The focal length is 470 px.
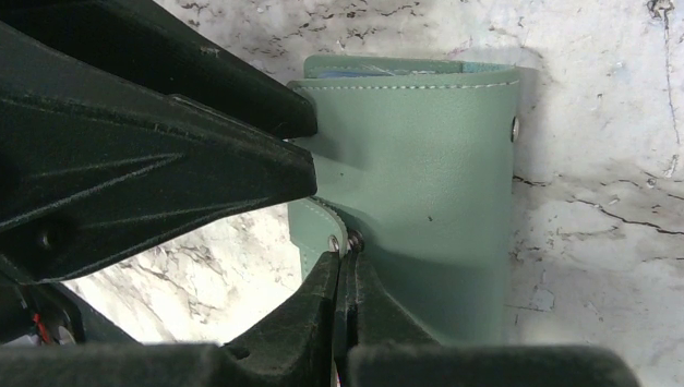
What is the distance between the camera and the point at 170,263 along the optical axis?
27.8 centimetres

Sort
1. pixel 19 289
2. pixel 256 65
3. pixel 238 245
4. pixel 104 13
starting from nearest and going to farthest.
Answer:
pixel 104 13
pixel 256 65
pixel 238 245
pixel 19 289

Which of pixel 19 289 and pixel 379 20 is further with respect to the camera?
pixel 19 289

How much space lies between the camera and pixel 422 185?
0.127m

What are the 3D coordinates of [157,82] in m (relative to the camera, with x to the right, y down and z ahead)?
(-0.051, -0.031, 0.134)

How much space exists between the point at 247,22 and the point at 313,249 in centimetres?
8.8

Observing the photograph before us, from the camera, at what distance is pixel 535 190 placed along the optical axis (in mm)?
129

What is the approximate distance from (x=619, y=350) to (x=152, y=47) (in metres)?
0.152

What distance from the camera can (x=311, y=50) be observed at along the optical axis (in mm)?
164

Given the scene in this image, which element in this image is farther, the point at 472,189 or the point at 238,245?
the point at 238,245

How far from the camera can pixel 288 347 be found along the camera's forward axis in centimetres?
7.5

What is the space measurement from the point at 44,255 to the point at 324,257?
7.5 centimetres

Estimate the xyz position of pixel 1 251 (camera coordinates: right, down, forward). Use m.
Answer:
(-0.083, 0.014, 0.118)

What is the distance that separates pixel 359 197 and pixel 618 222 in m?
0.071

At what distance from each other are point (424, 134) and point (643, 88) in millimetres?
52

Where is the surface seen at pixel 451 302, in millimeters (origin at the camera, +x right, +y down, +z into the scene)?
(32, 31, 134)

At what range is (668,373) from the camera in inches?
4.78

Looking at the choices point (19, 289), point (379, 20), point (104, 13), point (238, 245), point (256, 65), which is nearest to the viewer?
point (104, 13)

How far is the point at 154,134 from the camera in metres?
0.112

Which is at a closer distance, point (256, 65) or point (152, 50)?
point (152, 50)

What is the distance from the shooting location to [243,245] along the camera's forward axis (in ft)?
0.741

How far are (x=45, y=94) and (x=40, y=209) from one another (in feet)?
0.116

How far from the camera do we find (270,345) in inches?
2.99
